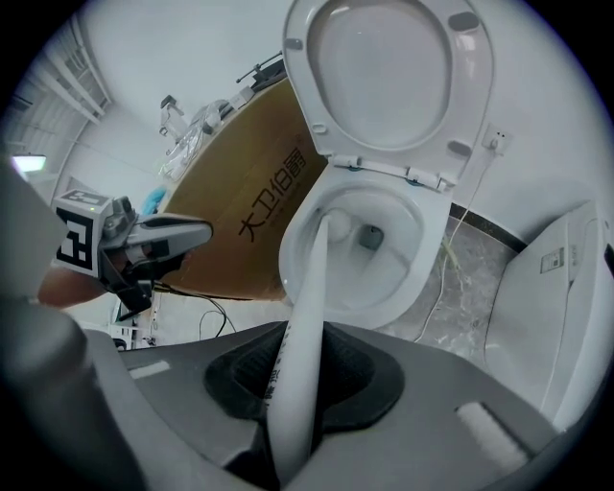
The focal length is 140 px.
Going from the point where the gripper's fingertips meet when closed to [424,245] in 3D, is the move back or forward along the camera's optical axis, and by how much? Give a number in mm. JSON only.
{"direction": "forward", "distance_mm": 140}

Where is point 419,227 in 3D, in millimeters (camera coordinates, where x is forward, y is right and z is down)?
(283, 259, -48)

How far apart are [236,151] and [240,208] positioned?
152mm

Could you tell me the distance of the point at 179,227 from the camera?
13.9cm

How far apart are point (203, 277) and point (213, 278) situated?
0.032 metres

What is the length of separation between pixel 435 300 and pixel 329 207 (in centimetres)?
58.8

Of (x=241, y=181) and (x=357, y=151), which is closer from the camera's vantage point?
(x=357, y=151)

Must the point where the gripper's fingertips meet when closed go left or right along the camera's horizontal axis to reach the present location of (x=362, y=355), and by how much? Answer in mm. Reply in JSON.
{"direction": "right", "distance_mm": 32}

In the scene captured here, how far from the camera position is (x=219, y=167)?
0.288 meters

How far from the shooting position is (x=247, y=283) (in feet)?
1.687

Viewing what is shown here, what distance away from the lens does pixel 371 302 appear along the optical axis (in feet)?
0.918

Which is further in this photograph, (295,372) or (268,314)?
(268,314)

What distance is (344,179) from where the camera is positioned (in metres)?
0.383

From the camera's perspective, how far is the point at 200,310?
111.5 cm

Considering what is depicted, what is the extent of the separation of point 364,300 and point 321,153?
399mm

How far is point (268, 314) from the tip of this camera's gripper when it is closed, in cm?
80.3

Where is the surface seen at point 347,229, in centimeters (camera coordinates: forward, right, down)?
(37.6, 10.9, -5.0)

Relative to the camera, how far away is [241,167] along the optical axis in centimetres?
33.2

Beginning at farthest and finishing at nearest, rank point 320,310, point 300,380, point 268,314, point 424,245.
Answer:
point 268,314 → point 424,245 → point 320,310 → point 300,380

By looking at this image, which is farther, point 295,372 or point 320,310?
point 320,310

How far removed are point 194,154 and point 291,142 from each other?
0.302 m

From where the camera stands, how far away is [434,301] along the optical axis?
479mm

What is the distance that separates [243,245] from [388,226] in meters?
0.465

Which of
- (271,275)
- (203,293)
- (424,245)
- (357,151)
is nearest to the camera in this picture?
(424,245)

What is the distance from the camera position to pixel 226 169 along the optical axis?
30.5 centimetres

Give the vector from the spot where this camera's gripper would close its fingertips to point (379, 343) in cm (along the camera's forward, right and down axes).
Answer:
(-4.7, 4.3, -0.6)

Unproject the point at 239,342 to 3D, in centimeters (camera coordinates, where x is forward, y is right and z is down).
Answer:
(6.1, -3.3, 4.7)
